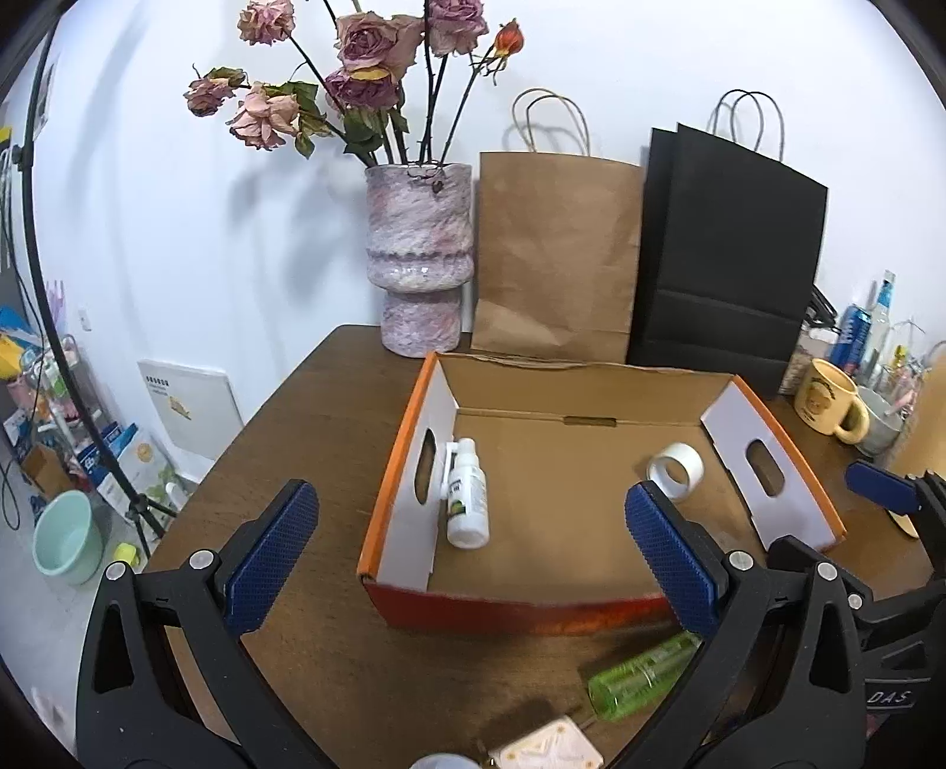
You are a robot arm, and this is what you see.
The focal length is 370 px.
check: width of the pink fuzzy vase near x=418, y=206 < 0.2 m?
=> Yes.
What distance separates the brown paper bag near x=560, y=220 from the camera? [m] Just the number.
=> 0.396
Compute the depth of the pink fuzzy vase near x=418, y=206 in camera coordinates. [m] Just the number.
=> 0.349
